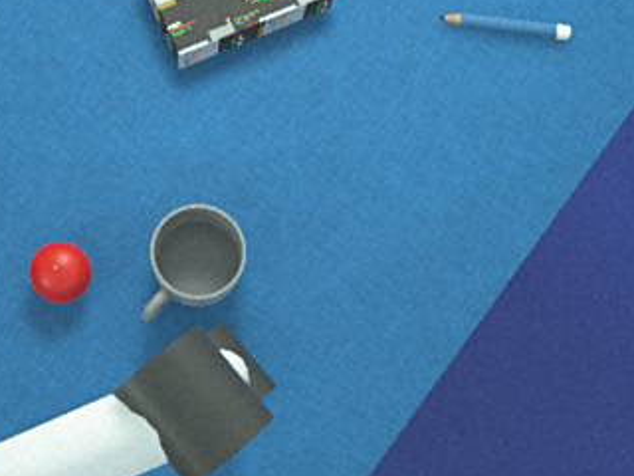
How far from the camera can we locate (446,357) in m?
0.94

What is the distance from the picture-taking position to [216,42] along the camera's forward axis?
93.0 centimetres

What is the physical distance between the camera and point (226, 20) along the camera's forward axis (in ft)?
3.05

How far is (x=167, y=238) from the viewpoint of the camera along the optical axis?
0.92m

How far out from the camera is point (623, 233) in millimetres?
1965

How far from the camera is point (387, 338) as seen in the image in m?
0.94

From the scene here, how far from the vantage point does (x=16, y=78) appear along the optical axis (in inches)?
36.63

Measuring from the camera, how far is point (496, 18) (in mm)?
998

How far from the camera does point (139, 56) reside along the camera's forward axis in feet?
3.12

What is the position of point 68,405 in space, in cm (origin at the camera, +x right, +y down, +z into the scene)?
(-24.9, 16.7, 88.3)

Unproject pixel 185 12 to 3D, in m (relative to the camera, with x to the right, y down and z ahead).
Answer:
(-0.133, -0.222, 0.924)
